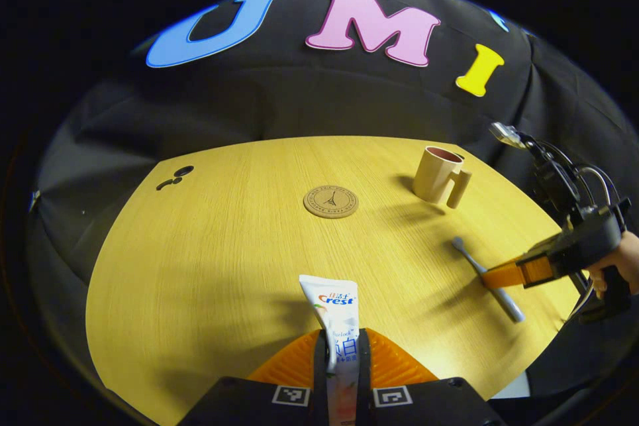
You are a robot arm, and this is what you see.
The round coaster located at (329, 199) is roughly eighty-eight millimetres across.
The nearer to the camera, of the beige cup located at (441, 163) and the toothpaste located at (332, 293), is the toothpaste.
